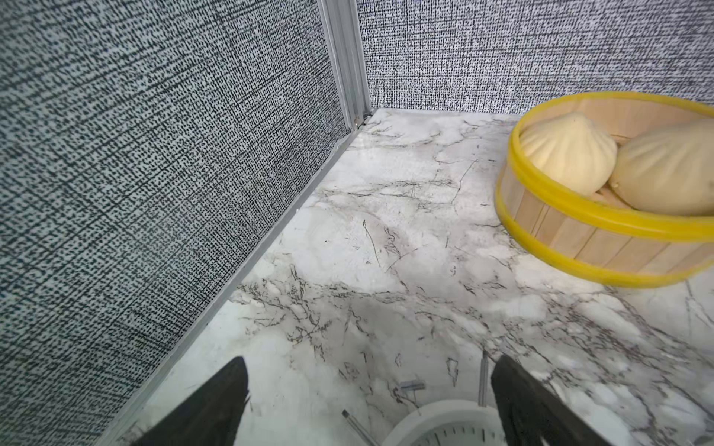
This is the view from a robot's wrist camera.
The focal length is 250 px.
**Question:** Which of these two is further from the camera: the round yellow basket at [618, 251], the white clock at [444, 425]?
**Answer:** round yellow basket

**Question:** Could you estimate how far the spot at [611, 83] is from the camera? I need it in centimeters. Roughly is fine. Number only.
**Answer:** 32

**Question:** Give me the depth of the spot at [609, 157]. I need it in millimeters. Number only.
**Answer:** 194

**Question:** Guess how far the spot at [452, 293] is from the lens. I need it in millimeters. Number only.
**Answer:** 208

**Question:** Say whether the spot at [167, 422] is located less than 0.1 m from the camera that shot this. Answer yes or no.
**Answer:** yes

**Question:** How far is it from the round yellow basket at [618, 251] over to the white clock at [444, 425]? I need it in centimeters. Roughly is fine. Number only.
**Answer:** 16

